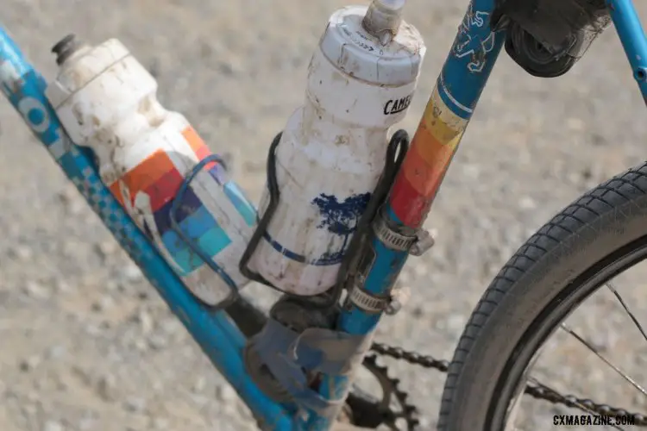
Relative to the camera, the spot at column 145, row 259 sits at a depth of 111.0 centimetres.
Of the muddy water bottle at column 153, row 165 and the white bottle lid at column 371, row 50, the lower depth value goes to the white bottle lid.
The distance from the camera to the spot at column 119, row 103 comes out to 106.0 centimetres.
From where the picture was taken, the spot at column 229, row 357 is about 111.0 centimetres away.
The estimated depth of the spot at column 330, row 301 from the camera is 105.3 centimetres.
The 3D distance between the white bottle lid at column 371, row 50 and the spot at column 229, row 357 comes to 31.3 centimetres.
